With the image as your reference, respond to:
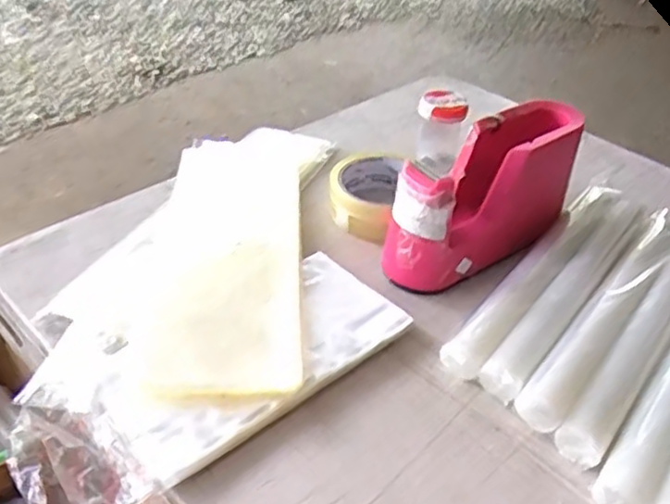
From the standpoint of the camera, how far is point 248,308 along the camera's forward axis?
1.568 ft

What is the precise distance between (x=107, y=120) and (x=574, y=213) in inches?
72.70

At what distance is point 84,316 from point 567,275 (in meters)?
0.361

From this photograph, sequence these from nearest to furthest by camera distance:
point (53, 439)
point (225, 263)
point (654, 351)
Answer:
point (53, 439)
point (654, 351)
point (225, 263)

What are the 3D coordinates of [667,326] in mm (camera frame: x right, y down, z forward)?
(235, 53, 481)

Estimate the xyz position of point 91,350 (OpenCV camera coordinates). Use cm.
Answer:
(-15.9, 6.4, 44.3)

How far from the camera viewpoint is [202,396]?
41.7 cm

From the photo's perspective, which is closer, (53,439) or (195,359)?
(53,439)

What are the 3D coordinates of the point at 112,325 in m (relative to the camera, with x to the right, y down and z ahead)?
(-0.153, 0.051, 0.468)

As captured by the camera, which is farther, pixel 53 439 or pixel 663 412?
pixel 663 412

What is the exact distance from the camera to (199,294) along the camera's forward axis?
50.0cm

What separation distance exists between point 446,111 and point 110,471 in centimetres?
42.8

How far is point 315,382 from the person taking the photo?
431 mm

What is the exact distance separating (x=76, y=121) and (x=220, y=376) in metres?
1.930

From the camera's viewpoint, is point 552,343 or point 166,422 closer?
point 166,422

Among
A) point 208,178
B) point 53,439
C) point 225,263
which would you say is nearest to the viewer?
point 53,439

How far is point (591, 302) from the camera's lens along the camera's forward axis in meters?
0.500

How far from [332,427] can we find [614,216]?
323 mm

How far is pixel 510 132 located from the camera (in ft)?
1.784

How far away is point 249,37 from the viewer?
2.745 m

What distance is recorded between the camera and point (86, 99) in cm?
226.4

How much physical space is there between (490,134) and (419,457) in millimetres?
259

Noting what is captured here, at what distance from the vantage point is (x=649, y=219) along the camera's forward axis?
0.588 metres
